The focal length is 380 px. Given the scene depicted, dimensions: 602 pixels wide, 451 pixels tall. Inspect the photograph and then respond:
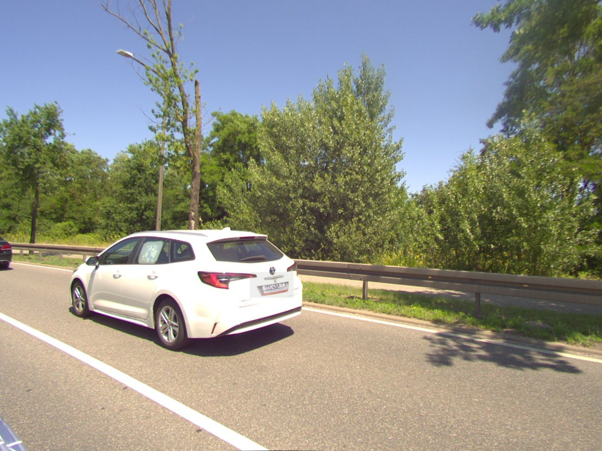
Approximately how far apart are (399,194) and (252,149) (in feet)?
44.0

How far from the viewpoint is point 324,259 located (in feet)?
15.5

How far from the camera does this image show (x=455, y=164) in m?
19.8

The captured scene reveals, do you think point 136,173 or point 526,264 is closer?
point 526,264

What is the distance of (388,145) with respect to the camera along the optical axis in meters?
15.3

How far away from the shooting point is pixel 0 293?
8437mm

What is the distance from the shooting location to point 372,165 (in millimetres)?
13780

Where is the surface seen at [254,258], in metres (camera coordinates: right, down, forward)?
(-0.50, 0.34, 3.97)

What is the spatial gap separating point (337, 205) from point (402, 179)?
3.33 metres

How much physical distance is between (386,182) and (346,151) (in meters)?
1.88

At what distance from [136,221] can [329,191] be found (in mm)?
26140

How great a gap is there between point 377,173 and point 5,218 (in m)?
44.2

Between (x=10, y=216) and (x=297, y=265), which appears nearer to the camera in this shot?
(x=297, y=265)

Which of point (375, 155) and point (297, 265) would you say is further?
point (375, 155)

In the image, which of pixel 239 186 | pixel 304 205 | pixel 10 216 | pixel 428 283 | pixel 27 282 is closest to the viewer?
pixel 428 283

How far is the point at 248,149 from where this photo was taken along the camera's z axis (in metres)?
26.1

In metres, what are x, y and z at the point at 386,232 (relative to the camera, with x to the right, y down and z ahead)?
(3.18, 0.24, 14.24)

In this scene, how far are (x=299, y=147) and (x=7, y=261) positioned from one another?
10942mm

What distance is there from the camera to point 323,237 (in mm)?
14179

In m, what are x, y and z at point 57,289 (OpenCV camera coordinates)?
(-6.04, 1.54, 9.01)

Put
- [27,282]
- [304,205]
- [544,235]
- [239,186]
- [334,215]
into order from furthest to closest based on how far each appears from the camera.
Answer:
[239,186] → [304,205] → [334,215] → [544,235] → [27,282]

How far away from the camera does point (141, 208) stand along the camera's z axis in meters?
33.1

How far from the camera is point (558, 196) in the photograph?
1053 cm
